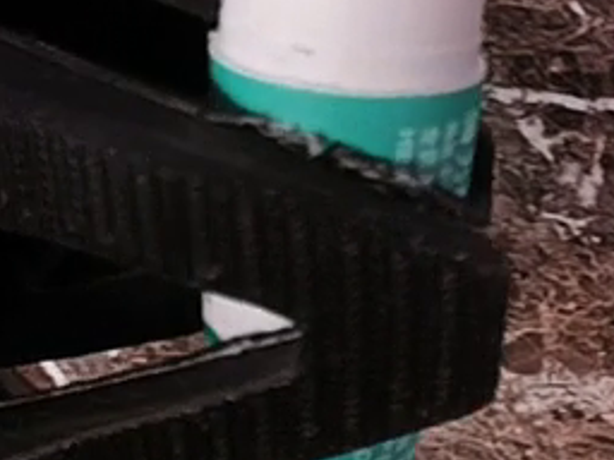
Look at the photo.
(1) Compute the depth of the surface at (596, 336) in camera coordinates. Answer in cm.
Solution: 27.8 cm.
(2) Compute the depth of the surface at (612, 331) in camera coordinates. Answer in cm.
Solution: 27.7 cm.
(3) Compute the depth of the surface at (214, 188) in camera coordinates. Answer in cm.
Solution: 5.3 cm.
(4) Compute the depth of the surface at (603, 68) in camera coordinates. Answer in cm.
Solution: 29.9 cm.
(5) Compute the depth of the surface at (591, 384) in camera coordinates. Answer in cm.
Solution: 27.6 cm.
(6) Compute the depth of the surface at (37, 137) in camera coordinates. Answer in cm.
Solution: 5.0 cm.
